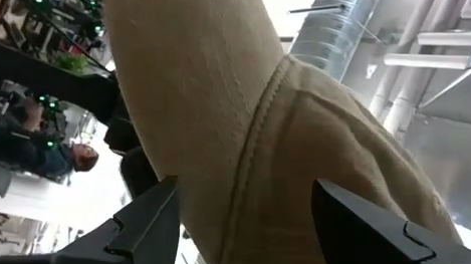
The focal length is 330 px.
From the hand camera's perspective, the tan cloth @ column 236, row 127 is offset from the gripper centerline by 19 mm up.
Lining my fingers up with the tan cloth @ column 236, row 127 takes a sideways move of 7 mm to the left.
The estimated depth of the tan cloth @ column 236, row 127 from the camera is 118 mm.
